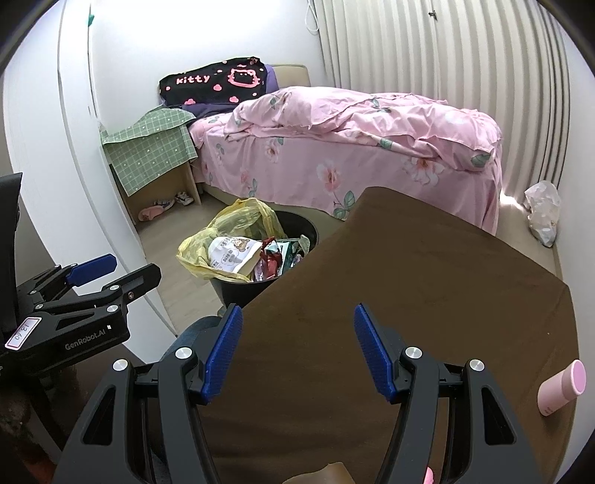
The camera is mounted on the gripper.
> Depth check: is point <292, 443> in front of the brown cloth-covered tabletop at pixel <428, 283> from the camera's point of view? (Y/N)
Y
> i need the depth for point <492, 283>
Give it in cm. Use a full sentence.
From the viewpoint of this photo, point <492, 283> is 26.1 cm away.
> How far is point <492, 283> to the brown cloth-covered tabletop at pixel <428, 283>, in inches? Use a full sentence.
In the real scene, point <492, 283> and the brown cloth-covered tabletop at pixel <428, 283> are separated by 5.1 in, point to point.
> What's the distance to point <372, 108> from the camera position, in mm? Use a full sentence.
From where the picture was taken, point <372, 108> is about 663 mm away.
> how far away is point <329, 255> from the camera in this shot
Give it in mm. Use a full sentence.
Point <329, 255> sits 320 mm from the camera.
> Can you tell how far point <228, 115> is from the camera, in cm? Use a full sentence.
From where the picture was taken, point <228, 115> is about 137.2 cm away.
